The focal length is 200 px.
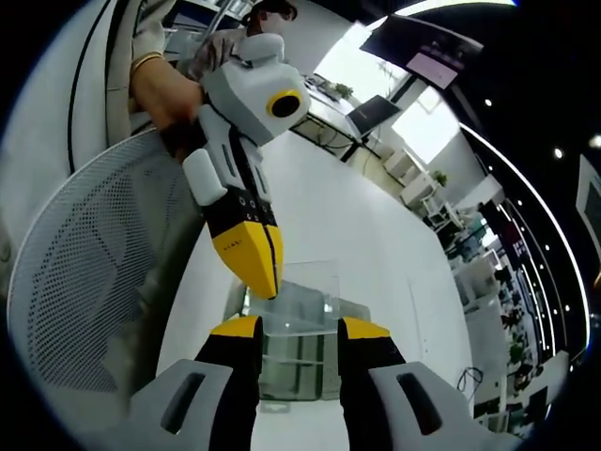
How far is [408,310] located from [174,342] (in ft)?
1.75

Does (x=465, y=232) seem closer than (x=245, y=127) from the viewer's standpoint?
No

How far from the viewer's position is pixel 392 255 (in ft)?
1.86

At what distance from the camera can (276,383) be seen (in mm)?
206

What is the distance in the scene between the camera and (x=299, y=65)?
325.9 cm

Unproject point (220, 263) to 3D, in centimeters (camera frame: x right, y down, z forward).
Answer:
(-12.0, 5.0, 27.5)

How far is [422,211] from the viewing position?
3.29m

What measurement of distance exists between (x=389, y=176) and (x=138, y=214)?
15.671 ft

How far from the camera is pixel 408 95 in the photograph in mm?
3417

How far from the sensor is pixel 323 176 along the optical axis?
61.6cm

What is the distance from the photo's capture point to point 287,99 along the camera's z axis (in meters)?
0.12

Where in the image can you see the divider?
[302,299]

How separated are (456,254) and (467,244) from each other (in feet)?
0.94

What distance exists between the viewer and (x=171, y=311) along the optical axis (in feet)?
0.64

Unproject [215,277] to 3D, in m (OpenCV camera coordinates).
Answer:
(-0.121, 0.068, 0.258)

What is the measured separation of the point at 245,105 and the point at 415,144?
17.876 ft

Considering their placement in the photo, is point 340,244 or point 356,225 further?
point 356,225

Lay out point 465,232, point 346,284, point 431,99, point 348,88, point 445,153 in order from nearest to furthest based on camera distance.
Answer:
point 346,284
point 348,88
point 465,232
point 431,99
point 445,153
